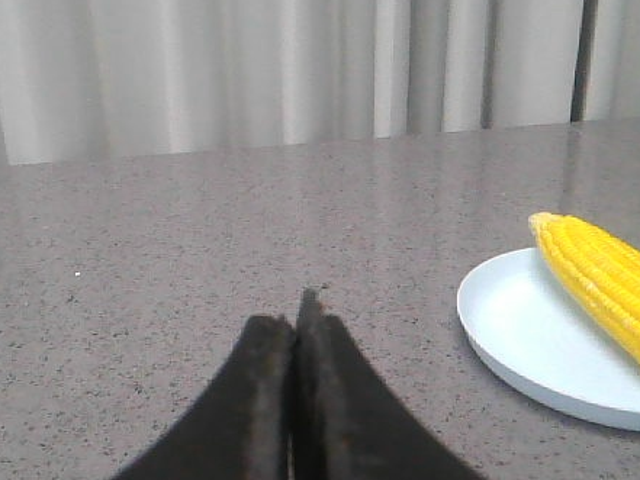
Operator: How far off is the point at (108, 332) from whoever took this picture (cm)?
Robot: 46.7
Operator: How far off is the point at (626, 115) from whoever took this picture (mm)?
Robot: 891
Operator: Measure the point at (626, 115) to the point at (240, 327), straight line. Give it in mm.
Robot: 639
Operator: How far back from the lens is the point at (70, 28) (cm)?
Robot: 73.5
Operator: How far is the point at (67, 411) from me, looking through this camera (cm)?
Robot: 39.6
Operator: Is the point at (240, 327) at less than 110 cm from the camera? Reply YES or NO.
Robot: YES.
